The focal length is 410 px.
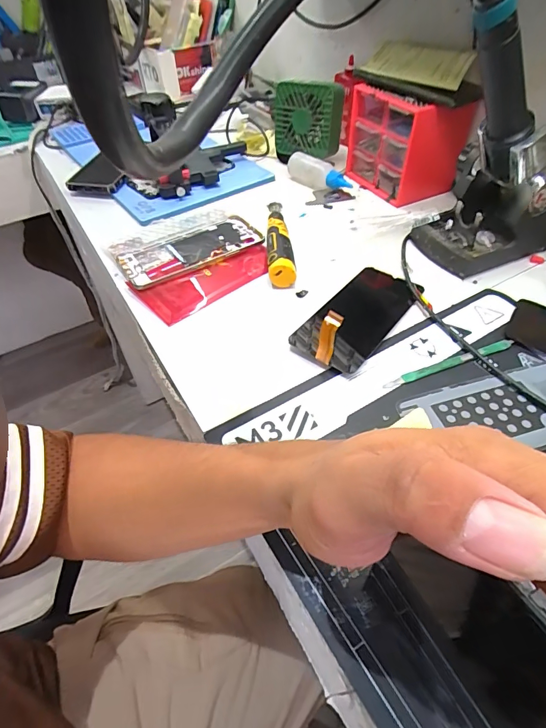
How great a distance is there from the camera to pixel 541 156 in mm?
386

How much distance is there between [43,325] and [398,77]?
1281mm

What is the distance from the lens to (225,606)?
41.6 centimetres

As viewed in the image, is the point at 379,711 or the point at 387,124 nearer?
the point at 379,711

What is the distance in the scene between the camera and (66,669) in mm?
362

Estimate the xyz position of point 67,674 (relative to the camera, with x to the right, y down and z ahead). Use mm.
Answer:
(-181, 274, 358)

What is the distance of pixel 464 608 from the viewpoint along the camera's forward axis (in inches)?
17.40

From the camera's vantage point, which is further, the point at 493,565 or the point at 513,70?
the point at 513,70

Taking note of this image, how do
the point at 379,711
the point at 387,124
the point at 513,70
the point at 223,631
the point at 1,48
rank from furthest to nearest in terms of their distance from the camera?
the point at 1,48, the point at 387,124, the point at 223,631, the point at 513,70, the point at 379,711

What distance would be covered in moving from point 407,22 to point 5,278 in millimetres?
1152

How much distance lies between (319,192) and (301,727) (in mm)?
647

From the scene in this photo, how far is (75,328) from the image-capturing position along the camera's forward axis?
143.2cm

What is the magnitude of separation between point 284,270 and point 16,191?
58.7 centimetres

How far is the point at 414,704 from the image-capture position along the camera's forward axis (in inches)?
8.33

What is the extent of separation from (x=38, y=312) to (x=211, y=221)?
41.06 inches

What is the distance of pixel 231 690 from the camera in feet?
1.231

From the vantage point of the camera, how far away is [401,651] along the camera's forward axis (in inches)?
8.94

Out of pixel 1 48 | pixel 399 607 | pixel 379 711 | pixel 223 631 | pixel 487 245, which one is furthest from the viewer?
pixel 1 48

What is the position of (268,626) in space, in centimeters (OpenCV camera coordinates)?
(-0.5, 26.9, 41.7)

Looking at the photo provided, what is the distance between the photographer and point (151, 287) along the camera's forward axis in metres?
0.439

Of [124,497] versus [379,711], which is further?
[124,497]

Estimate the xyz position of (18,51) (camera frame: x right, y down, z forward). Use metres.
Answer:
(-0.495, -0.606, 0.790)

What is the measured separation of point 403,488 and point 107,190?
0.605 meters
